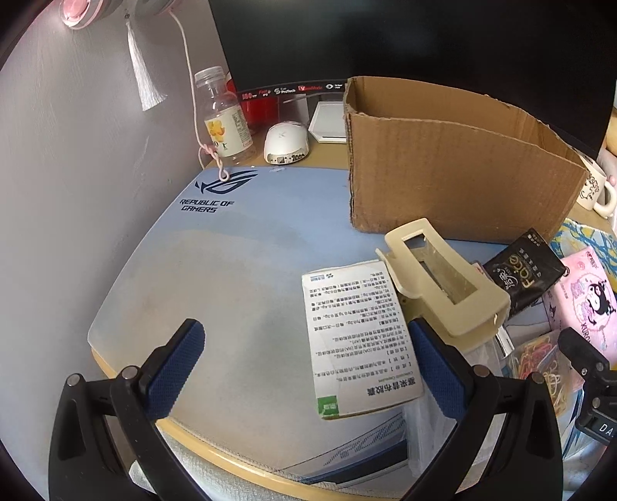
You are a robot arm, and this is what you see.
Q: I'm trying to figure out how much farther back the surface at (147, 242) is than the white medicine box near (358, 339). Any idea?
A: Approximately 143 mm.
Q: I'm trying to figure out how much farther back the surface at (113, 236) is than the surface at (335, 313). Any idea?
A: Approximately 126 mm.
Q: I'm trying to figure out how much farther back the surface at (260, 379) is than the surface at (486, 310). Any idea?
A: Approximately 53 mm.
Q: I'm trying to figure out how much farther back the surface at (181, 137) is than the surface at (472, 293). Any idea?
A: Approximately 215 mm.
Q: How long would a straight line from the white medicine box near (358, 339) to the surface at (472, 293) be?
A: They're about 65 mm apart.
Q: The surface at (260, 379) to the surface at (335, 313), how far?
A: Best guess: 73 mm.
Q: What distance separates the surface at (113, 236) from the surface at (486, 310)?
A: Just about 368 mm.
